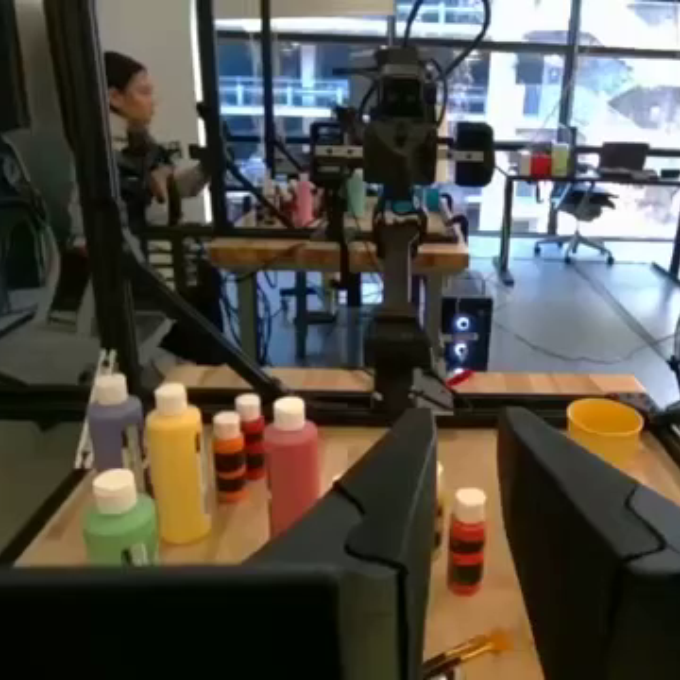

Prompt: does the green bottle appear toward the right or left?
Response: Left

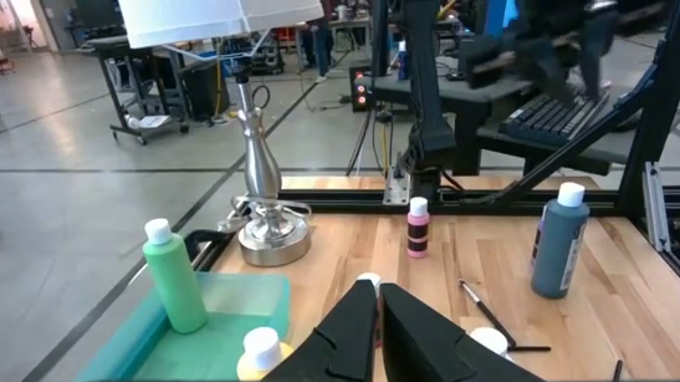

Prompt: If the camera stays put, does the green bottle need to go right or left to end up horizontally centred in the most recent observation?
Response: Right

